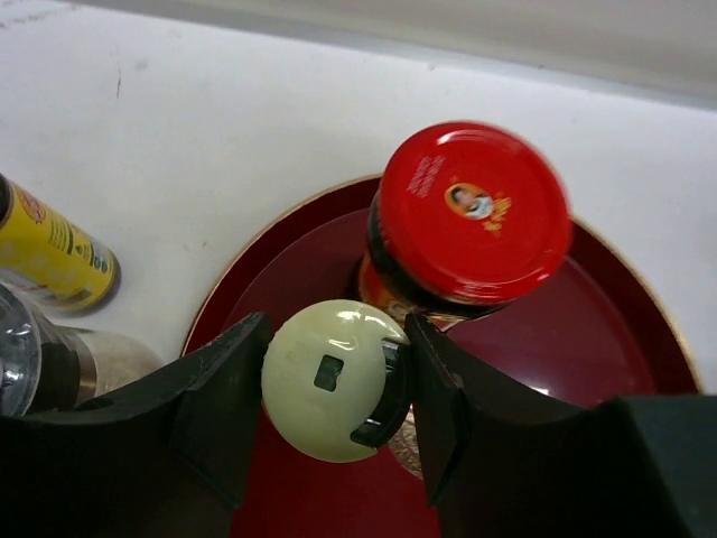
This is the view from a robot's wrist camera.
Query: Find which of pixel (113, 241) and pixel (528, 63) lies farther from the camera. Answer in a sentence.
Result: Of pixel (113, 241) and pixel (528, 63), the one sitting further away is pixel (528, 63).
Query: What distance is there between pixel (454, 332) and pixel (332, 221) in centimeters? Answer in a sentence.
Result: Pixel (332, 221) lies at a distance from pixel (454, 332) of about 10.5cm.
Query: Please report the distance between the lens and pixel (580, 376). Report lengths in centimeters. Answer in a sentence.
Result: By my estimate, pixel (580, 376) is 27.1cm from the camera.
